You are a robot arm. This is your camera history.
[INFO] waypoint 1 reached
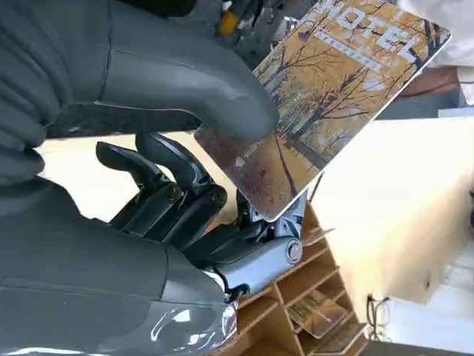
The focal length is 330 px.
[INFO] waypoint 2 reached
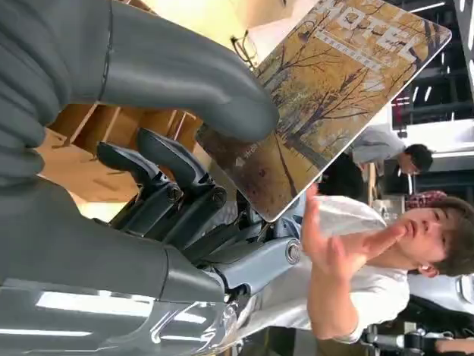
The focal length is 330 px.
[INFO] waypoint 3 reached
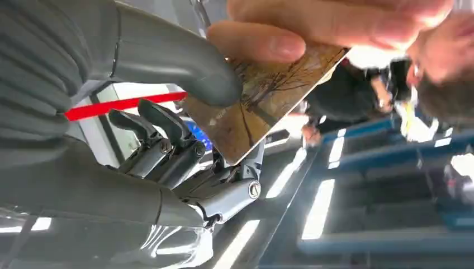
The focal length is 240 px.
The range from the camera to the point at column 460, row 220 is 1.897 m.
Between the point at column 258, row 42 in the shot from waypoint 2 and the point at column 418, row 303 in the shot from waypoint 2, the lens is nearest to the point at column 258, row 42 in the shot from waypoint 2.
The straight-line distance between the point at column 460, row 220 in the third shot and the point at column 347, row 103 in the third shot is 1.280 m.
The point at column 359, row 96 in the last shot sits 1.889 m from the camera.
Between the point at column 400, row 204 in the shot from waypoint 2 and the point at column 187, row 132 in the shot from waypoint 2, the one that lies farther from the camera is the point at column 400, row 204 in the shot from waypoint 2.
